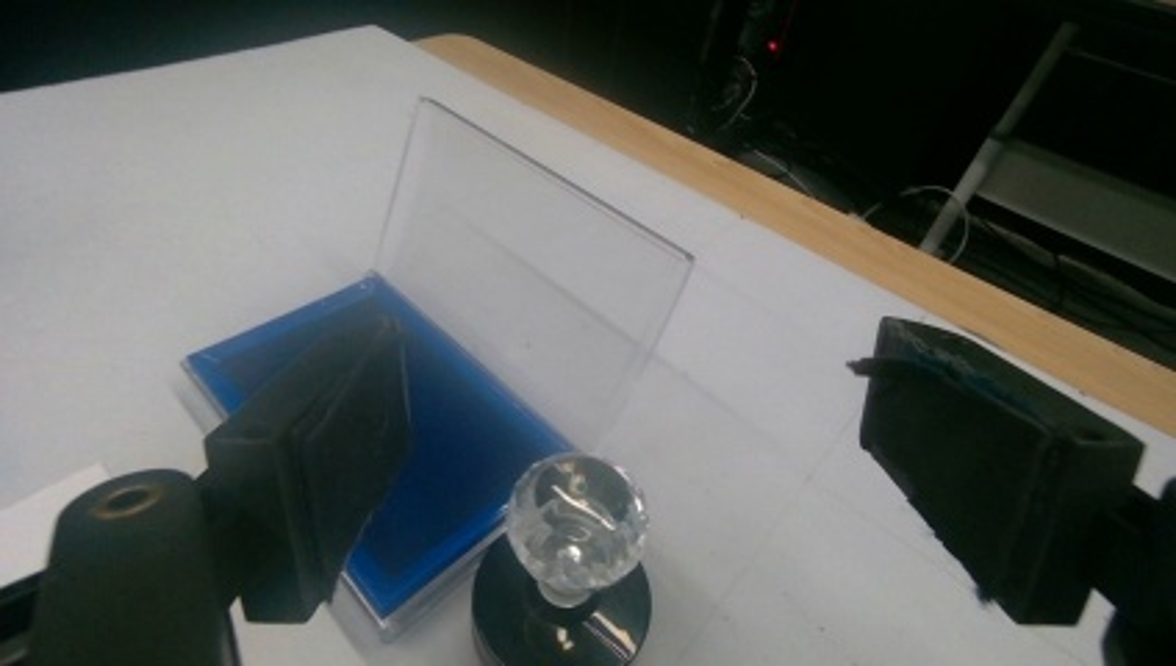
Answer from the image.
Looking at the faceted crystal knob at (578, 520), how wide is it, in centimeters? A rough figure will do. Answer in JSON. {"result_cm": 3}
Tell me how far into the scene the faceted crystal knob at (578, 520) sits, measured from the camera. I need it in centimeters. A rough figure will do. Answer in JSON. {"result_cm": 14}
